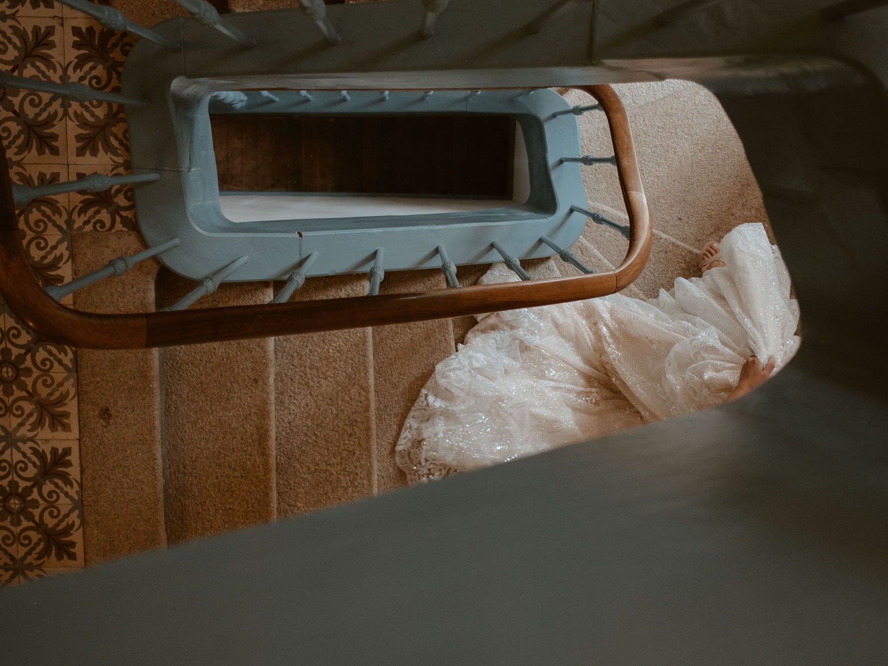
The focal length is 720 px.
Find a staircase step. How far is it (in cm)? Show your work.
Position in the image: (120, 411)
Edge pixels: (112, 234), (124, 554)
Size in the image = sqrt((124 - 112)^2 + (554 - 234)^2) = 320 px
Actual size ≈ 59.2 cm
Distance = focal length * actual size / size in the image = 720 * 59.2 / 320 = 133.2 cm
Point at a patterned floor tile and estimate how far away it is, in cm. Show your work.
Position in the image: (47, 503)
Edge pixels: (46, 441), (51, 565)
Size in the image = sqrt((51 - 46)^2 + (565 - 441)^2) = 124 px
Actual size ≈ 23.4 cm
Distance = focal length * actual size / size in the image = 720 * 23.4 / 124 = 135.9 cm
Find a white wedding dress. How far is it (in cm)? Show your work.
Position in the image: (601, 364)
Edge pixels: (398, 441), (787, 293)
Size in the image = sqrt((787 - 398)^2 + (441 - 293)^2) = 416 px
Actual size ≈ 91.0 cm
Distance = focal length * actual size / size in the image = 720 * 91.0 / 416 = 157.5 cm
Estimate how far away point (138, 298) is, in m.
1.28
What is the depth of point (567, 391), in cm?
159.2
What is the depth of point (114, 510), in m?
1.35
